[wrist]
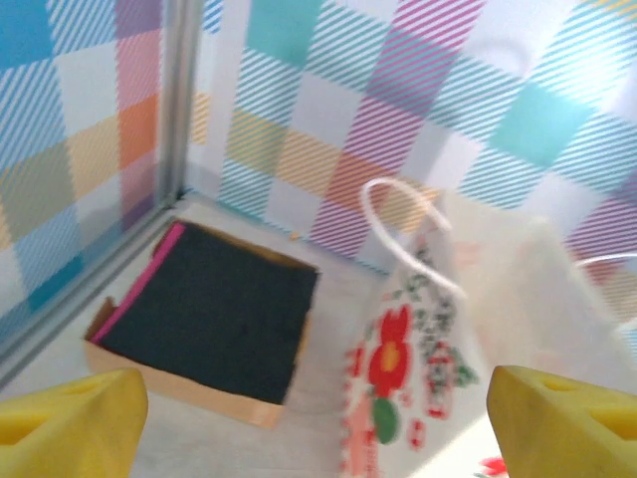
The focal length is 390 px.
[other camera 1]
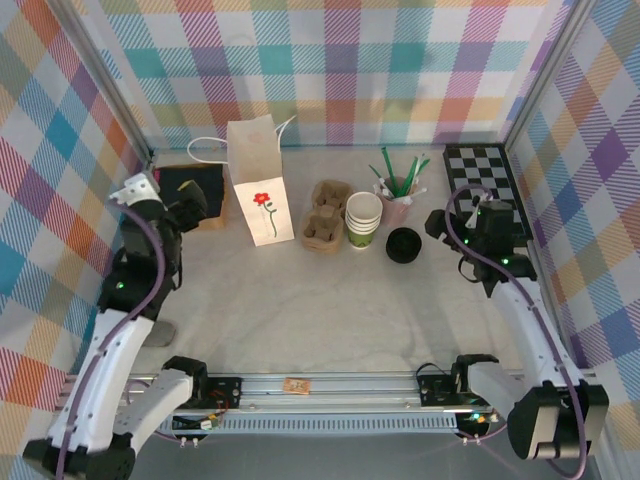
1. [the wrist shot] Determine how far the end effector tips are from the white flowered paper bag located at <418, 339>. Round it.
roughly 24 cm
